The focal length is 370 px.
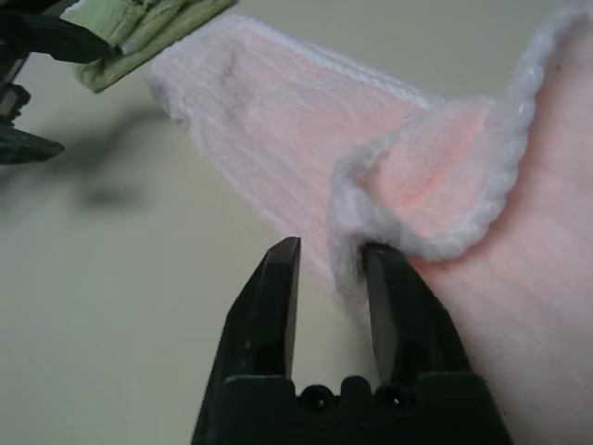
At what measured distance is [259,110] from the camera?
237mm

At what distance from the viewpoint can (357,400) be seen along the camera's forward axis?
60mm

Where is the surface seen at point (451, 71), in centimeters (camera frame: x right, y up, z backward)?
(9.7, 9.3, -21.9)

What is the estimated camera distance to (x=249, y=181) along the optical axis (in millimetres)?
216

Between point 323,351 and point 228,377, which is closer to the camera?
point 228,377

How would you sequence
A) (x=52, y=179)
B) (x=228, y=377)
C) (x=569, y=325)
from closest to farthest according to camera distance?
(x=228, y=377) → (x=569, y=325) → (x=52, y=179)

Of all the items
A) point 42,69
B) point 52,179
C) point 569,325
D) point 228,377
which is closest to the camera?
point 228,377

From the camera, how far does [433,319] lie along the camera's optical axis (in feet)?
0.268

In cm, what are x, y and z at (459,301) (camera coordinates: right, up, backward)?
(5.9, -2.8, -12.8)

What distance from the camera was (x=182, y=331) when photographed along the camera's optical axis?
17.5cm

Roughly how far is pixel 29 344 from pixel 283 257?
179 millimetres

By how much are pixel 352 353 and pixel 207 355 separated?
66mm

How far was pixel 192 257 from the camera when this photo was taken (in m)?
0.199

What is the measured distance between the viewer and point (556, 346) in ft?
0.396

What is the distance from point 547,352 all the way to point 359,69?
19.7 centimetres

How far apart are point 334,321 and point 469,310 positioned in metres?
0.055

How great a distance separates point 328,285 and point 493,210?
7.6 cm

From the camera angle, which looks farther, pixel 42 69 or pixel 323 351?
pixel 42 69

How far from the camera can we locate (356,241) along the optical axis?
0.120m

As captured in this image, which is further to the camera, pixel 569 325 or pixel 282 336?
pixel 569 325

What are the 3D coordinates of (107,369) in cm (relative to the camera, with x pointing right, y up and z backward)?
(-9.0, -7.1, -17.5)

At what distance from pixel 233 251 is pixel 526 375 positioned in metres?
0.137

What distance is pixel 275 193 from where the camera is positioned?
0.670 ft
